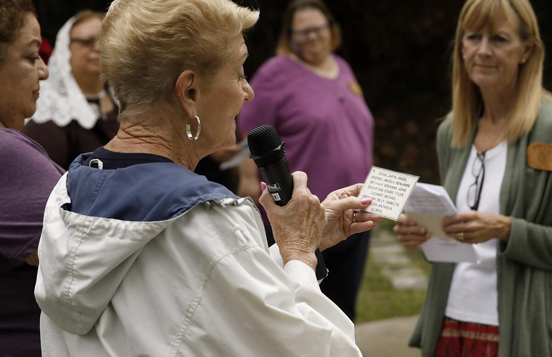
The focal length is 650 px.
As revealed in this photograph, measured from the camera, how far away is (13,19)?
2.16 m

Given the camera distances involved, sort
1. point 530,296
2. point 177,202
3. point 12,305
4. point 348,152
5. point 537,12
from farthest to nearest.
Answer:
point 537,12 > point 348,152 > point 530,296 > point 12,305 > point 177,202

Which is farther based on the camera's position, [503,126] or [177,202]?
[503,126]

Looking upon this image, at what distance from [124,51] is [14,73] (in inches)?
33.8

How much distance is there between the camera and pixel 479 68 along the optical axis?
293cm

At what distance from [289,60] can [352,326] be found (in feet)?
10.7

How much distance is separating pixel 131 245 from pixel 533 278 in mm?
1849

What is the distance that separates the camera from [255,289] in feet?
4.65

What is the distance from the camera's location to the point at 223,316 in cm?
144

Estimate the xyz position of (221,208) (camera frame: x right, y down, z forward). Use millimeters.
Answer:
(-122, 67, 1458)

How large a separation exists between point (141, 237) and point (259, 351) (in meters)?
0.37

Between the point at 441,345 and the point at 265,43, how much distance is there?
9.08m

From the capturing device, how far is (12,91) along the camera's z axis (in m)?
2.24

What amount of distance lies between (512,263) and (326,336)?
144cm

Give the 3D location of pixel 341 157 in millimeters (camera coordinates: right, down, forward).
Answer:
(443, -146, 4418)

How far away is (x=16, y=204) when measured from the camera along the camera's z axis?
1.96 m

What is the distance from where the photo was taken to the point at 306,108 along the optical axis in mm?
4449

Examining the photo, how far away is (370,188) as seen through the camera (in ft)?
6.63

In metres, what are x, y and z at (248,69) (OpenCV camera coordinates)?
(-0.47, -1.86, 11.07)

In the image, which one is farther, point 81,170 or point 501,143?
point 501,143

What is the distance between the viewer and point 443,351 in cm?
280

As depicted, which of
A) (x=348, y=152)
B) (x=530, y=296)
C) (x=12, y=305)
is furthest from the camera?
(x=348, y=152)

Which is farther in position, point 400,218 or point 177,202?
point 400,218
